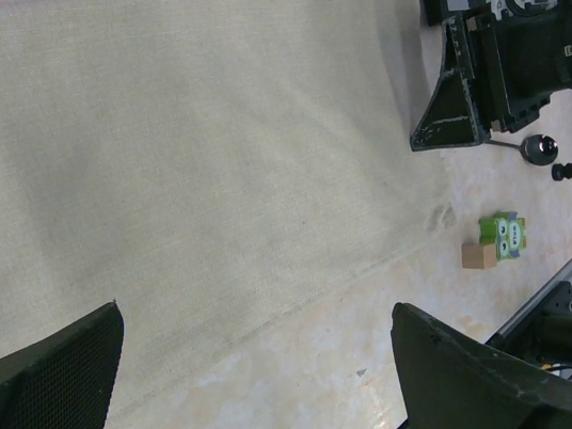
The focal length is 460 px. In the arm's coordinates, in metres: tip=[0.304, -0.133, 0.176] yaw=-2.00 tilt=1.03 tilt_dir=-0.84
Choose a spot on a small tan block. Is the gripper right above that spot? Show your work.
Small tan block: pixel (478, 256)
Where the gripper would land: (112, 294)
Error right in the picture ≈ 0.382 m
Error up in the picture ≈ 0.031 m
Picture right, in the arm's axes = (cos(yaw), sin(yaw)) = (cos(-2.00), sin(-2.00)) = (-0.416, -0.909)
Picture up, in the arm's axes = (-sin(yaw), cos(yaw)) = (0.909, -0.416)
Move = error right × picture right + error up × picture up = 0.382 × (-0.416, -0.909) + 0.031 × (0.909, -0.416) = (-0.131, -0.360) m
Goal = tip + move = (0.304, -0.133) + (-0.131, -0.360) = (0.173, -0.493) m
Distance to move = √((-0.131)² + (-0.360)²) = 0.383 m
Lined up (within 0.02 m)? 0.383 ≥ 0.02, so no
